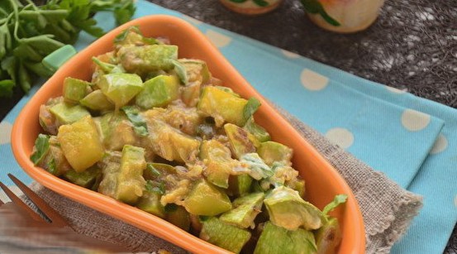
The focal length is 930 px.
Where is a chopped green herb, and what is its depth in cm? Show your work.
Pixel: (136, 120)
Opposite edges: (127, 106), (145, 135)
Apparent size = √((145 − 127)² + (135 − 106)²) = 34 px
True size ≈ 1.7 cm
Depth = focal length × true size ÷ apparent size = 930 × 1.7 ÷ 34 = 46.5 cm
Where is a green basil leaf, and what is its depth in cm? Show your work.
Pixel: (40, 148)
Opposite edges: (35, 164), (45, 135)
Apparent size = √((45 − 35)² + (164 − 135)²) = 31 px
True size ≈ 1.6 cm
Depth = focal length × true size ÷ apparent size = 930 × 1.6 ÷ 31 = 48.0 cm
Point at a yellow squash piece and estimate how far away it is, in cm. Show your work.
Pixel: (81, 143)
Opposite edges: (76, 122), (86, 168)
Apparent size = √((86 − 76)² + (168 − 122)²) = 47 px
True size ≈ 2.3 cm
Depth = focal length × true size ÷ apparent size = 930 × 2.3 ÷ 47 = 45.5 cm
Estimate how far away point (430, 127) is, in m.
0.53
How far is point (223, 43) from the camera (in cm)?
60.0
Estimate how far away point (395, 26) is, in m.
0.62
